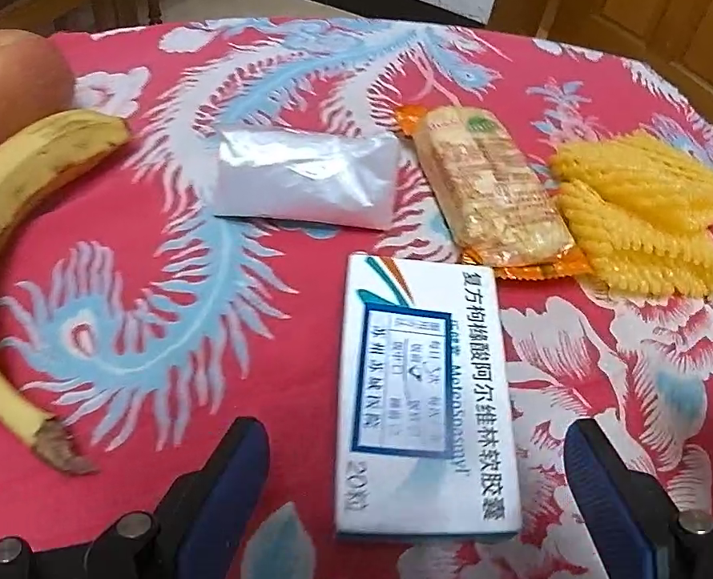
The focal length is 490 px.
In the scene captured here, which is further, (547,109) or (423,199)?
(547,109)

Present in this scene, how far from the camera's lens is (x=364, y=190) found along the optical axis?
0.178m

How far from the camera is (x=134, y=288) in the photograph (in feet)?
0.556

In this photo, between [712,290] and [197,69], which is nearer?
[712,290]

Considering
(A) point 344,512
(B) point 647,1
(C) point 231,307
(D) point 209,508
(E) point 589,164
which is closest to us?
(D) point 209,508

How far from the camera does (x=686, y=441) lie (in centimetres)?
14.7

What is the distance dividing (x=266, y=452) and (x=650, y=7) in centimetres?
166.1

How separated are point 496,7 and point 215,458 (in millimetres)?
1445

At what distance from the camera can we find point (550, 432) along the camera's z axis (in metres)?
0.149

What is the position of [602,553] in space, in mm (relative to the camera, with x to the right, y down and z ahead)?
(48, 54, 81)

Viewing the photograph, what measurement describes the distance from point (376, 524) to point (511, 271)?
0.105 metres

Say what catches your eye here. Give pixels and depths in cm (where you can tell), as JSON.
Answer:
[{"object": "white plastic bag", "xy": [307, 178], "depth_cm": 17.6}, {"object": "orange cracker packet", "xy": [491, 190], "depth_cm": 18.5}, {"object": "apple", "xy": [6, 86]}]

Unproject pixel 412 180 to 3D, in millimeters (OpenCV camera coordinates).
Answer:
(24, -48, 214)

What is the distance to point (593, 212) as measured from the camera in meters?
0.187

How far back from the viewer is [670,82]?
1.239m

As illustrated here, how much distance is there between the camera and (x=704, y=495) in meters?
0.135

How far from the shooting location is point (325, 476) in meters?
0.138

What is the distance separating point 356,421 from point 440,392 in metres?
0.025
